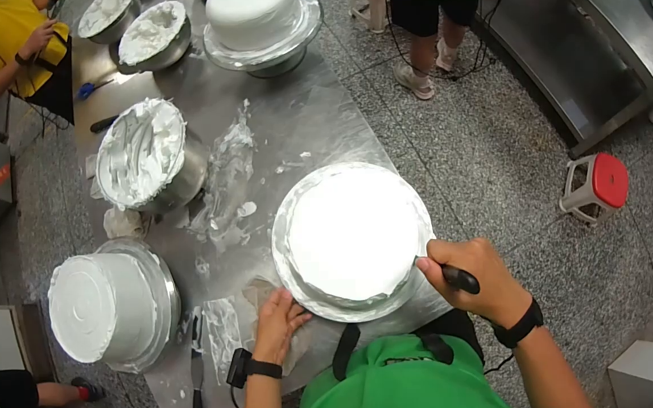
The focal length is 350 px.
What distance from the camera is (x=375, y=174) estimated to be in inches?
24.41

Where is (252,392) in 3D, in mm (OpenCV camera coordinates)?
(-123, 297, 490)

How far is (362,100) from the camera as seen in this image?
1.603m

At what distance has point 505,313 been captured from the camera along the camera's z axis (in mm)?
338

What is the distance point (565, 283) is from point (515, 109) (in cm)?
87.3

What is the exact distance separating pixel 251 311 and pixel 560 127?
1604 mm

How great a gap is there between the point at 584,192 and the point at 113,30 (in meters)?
1.934

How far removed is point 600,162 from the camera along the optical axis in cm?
115.3

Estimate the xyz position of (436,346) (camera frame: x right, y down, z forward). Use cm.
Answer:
(18.8, 24.1, 53.9)

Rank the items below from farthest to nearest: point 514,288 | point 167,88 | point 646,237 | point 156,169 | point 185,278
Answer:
1. point 646,237
2. point 167,88
3. point 185,278
4. point 156,169
5. point 514,288

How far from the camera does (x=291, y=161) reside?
2.577ft

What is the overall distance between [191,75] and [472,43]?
55.42 inches

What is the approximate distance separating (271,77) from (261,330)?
0.600m

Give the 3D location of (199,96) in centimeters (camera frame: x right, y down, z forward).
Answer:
(-34.4, -29.6, 87.6)

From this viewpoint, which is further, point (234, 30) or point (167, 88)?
point (167, 88)

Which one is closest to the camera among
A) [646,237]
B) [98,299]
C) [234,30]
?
[98,299]

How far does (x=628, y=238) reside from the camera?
50.02 inches

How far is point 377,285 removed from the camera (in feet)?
1.676

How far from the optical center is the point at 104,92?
3.019 feet

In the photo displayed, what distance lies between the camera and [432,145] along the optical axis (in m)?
1.529

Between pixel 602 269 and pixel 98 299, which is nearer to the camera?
pixel 98 299

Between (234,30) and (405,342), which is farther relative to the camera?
(234,30)

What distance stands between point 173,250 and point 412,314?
1.849 ft
